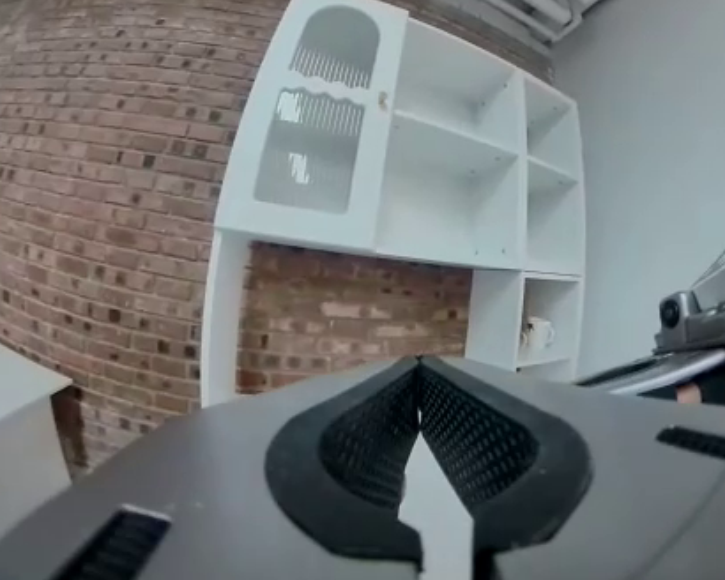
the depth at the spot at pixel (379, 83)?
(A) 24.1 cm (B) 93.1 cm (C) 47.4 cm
C
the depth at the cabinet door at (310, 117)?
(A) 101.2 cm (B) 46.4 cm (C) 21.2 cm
B
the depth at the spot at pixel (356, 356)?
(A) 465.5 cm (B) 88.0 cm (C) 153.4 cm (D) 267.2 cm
B
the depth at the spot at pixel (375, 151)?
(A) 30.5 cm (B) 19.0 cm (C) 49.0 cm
C
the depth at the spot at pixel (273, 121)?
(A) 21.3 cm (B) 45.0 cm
B
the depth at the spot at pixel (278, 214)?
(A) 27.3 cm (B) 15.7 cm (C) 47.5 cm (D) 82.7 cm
C
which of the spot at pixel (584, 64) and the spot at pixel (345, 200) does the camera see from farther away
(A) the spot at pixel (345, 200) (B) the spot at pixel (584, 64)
B
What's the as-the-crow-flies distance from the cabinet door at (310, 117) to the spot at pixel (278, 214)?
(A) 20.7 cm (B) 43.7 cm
A
